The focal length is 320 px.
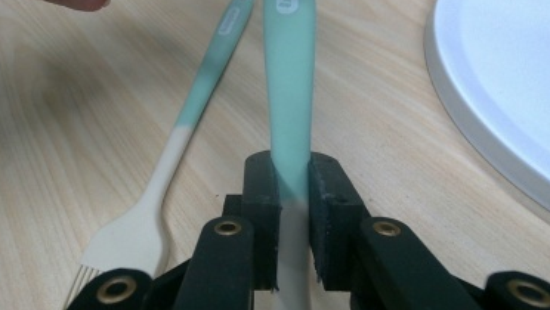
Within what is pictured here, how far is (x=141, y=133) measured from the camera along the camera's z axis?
0.155 m

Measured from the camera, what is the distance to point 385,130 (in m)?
0.146

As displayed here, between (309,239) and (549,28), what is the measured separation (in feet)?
0.524

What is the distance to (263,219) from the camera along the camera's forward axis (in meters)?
0.071

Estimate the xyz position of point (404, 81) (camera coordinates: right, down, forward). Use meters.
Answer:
(0.063, -0.036, 0.159)

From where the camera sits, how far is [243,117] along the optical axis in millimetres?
155

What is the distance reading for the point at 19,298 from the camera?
0.118 meters

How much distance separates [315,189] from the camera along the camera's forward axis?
83mm

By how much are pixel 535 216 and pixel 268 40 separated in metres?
0.118

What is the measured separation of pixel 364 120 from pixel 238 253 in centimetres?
10.7

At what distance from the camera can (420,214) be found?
0.125 m

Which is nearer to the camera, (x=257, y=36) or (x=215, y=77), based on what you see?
(x=215, y=77)

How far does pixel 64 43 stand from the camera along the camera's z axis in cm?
19.5

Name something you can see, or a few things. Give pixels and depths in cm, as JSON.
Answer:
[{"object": "slim mint-green silicone-handled utensil", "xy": [289, 77], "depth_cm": 8.5}]

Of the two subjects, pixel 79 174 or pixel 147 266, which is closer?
pixel 147 266

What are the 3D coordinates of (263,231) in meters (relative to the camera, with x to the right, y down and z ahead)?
(-0.003, 0.017, 0.072)

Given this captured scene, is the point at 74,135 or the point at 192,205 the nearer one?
the point at 192,205

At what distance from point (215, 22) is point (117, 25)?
0.064 metres
